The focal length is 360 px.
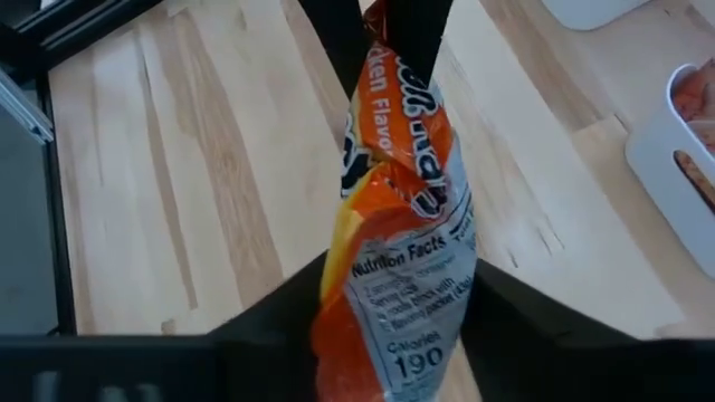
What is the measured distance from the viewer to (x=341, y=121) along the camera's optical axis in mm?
343

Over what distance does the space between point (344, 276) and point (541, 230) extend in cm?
24.3

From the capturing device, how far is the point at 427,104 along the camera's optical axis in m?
0.085

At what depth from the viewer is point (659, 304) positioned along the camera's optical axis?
24.5 cm

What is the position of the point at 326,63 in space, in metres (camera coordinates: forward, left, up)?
(0.363, 0.036, 0.140)

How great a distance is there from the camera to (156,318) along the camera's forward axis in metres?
0.345

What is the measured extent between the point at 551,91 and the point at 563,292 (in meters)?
0.162

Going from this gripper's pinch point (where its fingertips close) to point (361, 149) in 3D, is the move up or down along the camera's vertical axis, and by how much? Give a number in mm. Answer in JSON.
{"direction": "up", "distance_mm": 31}

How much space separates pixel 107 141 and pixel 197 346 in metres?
0.479

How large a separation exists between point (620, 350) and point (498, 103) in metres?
0.297

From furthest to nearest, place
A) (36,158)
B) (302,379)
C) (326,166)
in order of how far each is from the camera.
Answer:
(36,158) > (326,166) > (302,379)

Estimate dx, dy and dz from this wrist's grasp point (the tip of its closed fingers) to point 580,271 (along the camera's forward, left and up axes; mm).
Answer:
(153, -148, -31)

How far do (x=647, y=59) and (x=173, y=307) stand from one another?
0.462 m

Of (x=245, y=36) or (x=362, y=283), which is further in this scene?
(x=245, y=36)

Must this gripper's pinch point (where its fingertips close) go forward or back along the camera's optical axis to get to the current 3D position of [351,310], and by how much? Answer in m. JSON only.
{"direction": "back", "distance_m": 0.029}

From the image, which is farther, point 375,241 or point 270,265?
point 270,265

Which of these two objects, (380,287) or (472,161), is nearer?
(380,287)

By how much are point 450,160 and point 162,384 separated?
2.69 inches

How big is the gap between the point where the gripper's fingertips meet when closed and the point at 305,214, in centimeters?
23.0

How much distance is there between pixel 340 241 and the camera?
0.250 feet

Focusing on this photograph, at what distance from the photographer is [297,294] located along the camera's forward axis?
0.244 feet

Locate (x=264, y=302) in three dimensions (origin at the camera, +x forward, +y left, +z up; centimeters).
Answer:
(7.1, 1.9, -1.9)

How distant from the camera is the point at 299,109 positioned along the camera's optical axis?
1.174ft

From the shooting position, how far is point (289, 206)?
0.336 metres

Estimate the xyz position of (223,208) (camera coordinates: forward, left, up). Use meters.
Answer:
(0.354, 0.136, -0.005)

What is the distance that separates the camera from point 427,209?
79mm

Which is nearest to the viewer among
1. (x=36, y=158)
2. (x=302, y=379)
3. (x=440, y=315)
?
(x=302, y=379)
